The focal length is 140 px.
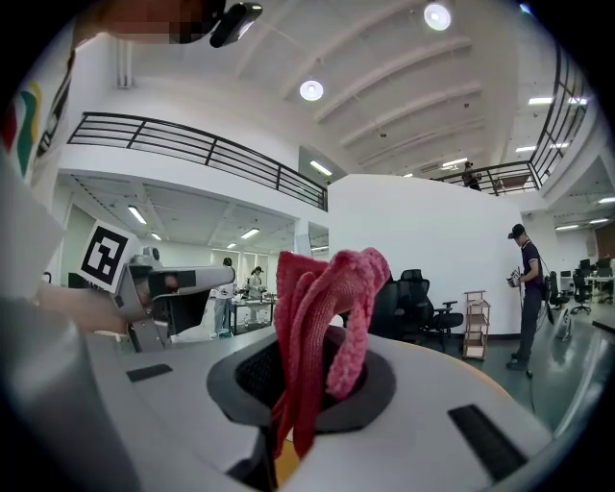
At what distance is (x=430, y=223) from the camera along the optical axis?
219.5 cm

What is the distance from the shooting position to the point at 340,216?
146.81 inches

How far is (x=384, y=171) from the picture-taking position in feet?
20.915

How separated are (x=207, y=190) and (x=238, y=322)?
101.41 inches

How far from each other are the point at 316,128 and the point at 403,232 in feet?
15.703

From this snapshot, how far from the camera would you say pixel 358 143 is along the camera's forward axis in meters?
5.113

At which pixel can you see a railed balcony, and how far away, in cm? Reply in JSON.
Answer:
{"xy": [192, 142], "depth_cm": 205.2}

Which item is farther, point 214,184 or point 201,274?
point 214,184

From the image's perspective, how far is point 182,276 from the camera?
0.473ft

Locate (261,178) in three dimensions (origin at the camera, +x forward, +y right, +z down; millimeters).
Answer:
(2976, -943, -1617)

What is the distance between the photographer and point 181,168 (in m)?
1.857

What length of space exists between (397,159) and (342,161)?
285.7cm

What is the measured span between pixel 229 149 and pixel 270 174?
3.481 feet

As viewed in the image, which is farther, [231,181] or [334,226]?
[334,226]

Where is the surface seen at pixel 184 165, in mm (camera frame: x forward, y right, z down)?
(1880, -2082, -1477)

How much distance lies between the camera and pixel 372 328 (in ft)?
5.446

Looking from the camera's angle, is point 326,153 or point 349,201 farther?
point 326,153

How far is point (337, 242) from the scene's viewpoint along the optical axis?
372.5 centimetres
